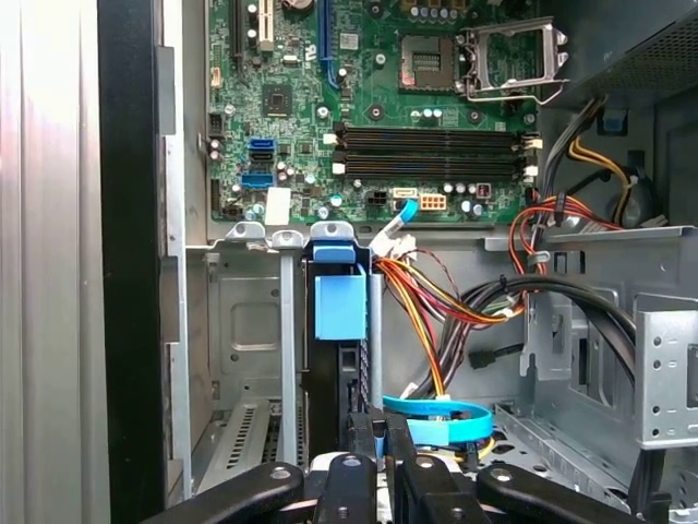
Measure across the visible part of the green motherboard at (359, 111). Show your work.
Physical span ≈ 24.5 cm
Edges: (209, 111), (534, 111)
Span in the image = 534 - 209 = 325 px
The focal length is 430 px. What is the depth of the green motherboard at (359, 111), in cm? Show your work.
Distance from the camera = focal length * physical span / span in the image = 430 * 24.5 / 325 = 32.4 cm
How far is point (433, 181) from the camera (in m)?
0.325
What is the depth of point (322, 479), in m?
0.109
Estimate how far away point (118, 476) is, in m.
0.154
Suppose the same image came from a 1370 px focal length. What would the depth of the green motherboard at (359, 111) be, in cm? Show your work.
Distance from the camera = focal length * physical span / span in the image = 1370 * 24.5 / 325 = 103.3 cm
